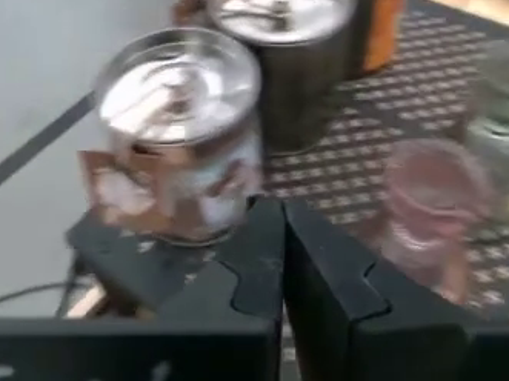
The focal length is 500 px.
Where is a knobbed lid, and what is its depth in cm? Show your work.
Position in the image: (180, 83)
Edge pixels: (97, 86), (259, 86)
Apparent size = 259 - 97 = 162 px
True size ≈ 7.5 cm
Distance = focal length * true size / apparent size = 500 * 7.5 / 162 = 23.1 cm
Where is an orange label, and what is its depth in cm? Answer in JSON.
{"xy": [389, 2], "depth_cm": 30.3}
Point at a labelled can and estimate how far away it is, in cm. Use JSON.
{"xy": [286, 9], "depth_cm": 27.0}
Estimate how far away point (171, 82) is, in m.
0.234
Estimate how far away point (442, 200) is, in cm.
18.9
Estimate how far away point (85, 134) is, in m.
1.637
